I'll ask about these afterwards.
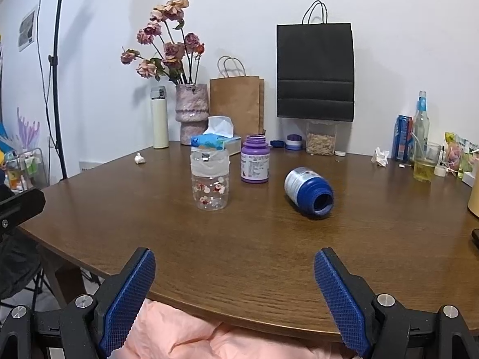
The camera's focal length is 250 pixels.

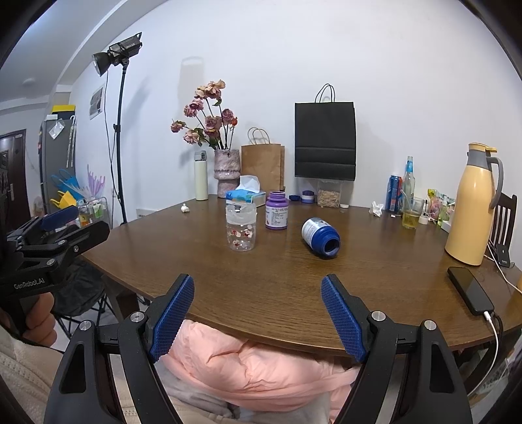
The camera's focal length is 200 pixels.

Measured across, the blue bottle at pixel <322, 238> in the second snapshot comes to 0.064 m.
